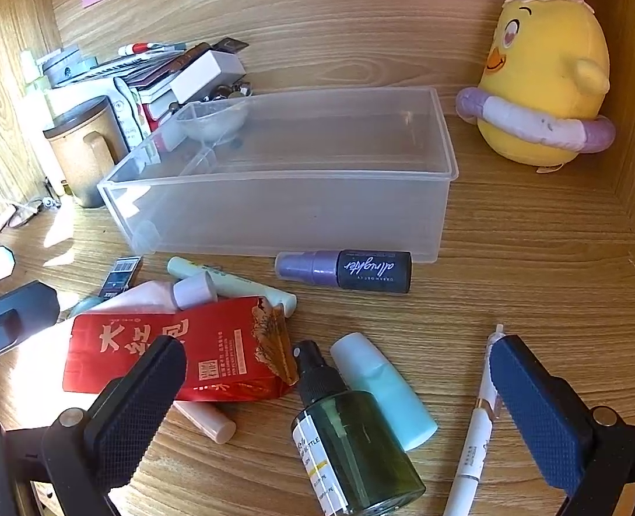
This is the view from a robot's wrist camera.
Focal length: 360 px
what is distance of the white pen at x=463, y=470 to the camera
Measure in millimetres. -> Around 128 mm
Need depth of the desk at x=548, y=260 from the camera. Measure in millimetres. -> Around 222 mm
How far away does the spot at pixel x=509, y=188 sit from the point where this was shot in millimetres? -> Around 287 mm
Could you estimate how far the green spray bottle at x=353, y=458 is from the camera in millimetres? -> Around 119 mm
